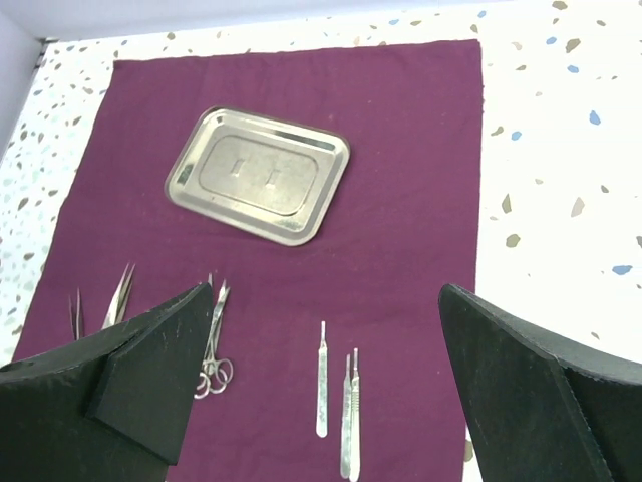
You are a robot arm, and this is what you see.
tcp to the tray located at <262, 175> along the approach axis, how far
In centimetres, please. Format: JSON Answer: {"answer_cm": 34.5}
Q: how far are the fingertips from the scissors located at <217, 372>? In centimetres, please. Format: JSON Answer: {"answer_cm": 37.8}
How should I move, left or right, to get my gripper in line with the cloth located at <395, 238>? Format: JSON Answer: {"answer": "right"}
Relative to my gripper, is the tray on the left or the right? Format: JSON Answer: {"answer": "left"}
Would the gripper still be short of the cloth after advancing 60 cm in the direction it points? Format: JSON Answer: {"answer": false}
